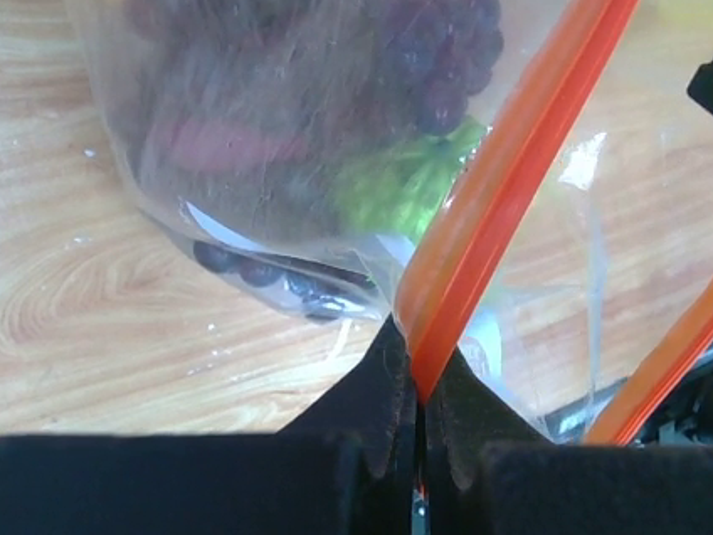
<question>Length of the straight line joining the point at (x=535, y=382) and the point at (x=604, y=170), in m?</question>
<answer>~0.151 meters</answer>
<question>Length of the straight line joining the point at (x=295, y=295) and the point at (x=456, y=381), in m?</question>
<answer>~0.236 meters</answer>
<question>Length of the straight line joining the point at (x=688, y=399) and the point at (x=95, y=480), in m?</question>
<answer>~0.559 meters</answer>
